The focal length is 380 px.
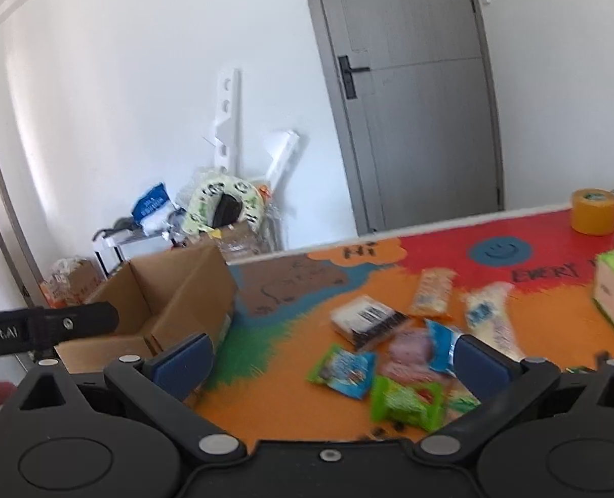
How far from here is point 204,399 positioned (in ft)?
1.20

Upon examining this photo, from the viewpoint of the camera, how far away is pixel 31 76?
1879 millimetres

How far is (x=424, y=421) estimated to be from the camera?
0.26 m

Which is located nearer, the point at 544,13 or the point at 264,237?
the point at 544,13

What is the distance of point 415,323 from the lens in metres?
0.39

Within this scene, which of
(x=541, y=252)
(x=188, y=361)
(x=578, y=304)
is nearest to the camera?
(x=188, y=361)

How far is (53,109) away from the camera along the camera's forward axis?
1974 millimetres

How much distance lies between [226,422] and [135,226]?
2.06 m

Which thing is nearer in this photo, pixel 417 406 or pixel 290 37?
pixel 417 406

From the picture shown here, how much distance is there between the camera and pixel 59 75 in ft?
6.13

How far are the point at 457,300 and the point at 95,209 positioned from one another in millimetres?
2447

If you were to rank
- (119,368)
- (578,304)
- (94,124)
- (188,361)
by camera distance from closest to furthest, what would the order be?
(119,368), (188,361), (578,304), (94,124)

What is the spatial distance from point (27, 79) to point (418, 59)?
2526 millimetres

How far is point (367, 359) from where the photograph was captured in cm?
33.5

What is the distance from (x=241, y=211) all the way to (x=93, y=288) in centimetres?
138.0

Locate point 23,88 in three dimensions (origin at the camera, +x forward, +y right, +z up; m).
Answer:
(1.918, -2.017, 1.110)

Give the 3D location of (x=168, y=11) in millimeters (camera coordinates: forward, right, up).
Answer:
(1684, -781, 1294)

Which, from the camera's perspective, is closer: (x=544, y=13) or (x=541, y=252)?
(x=541, y=252)

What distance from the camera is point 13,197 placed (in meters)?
2.14

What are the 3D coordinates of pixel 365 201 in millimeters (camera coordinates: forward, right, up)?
(2030, 317, 258)

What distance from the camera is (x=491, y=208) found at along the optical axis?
1.96m

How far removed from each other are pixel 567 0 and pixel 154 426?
4.429ft

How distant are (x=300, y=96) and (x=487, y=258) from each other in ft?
5.22
